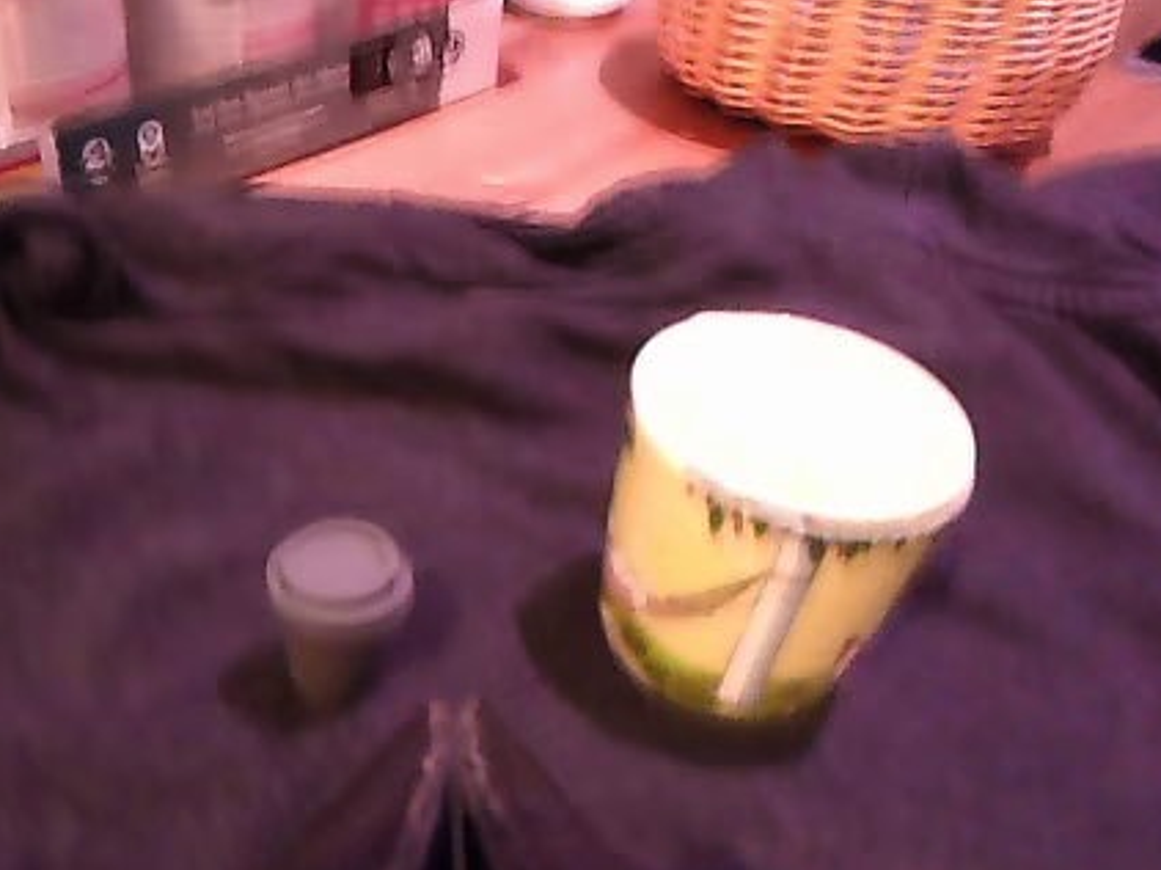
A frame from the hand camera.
Determine the length of the yellow-green mug at (785, 516). Report lengths in centimeters. Approximately 11.0cm.
How much jaw opening does the yellow-green mug at (785, 516) require? Report lengths in centimeters. It's about 7.6cm across.
Find the real distance, not the image one, between the small grey rimmed capsule at (342, 601) and the yellow-green mug at (785, 516). Report lengths in centimeters. Looks like 10.5cm.
